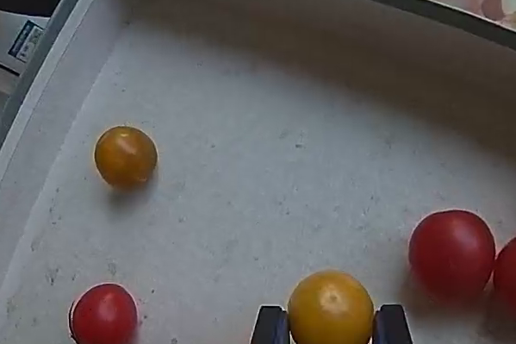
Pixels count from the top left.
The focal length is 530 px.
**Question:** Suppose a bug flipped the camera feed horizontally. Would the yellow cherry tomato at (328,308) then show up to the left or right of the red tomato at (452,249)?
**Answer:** right

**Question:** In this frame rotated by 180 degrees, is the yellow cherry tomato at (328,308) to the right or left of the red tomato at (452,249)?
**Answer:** right

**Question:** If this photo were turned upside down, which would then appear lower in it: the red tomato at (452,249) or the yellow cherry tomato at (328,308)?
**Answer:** the red tomato

